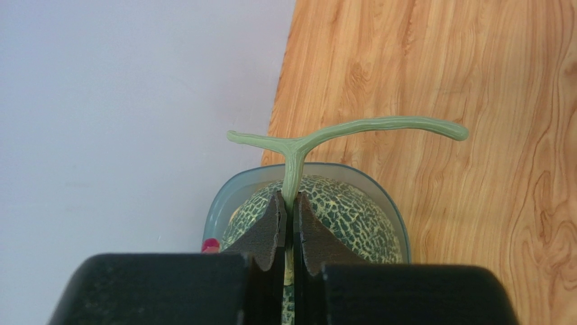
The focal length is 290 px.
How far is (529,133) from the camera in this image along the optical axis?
231mm

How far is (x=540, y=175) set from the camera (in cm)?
22.1

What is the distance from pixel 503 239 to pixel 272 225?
0.715ft

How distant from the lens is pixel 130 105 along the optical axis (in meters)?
0.30

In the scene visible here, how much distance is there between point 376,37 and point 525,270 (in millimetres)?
277

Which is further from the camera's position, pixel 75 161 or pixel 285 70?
pixel 285 70

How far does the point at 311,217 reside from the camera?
10.9 cm

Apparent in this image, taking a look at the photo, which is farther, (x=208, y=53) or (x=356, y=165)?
(x=208, y=53)

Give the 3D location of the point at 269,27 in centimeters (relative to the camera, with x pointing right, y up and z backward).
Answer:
(-3.4, 20.6, -43.7)

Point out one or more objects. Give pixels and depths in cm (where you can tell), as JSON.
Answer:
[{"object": "netted green melon", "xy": [345, 216]}, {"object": "bowl", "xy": [215, 215], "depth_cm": 34.6}]

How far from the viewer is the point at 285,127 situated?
0.42m

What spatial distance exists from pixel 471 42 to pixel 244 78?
0.27 m

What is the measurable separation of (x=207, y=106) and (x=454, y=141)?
0.28m

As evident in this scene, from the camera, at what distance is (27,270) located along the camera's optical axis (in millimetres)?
247

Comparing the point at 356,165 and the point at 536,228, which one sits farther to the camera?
the point at 356,165

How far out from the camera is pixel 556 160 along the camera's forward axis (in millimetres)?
217

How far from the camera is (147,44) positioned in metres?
0.31

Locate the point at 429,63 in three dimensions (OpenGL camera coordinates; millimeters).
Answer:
(140, 104, -298)
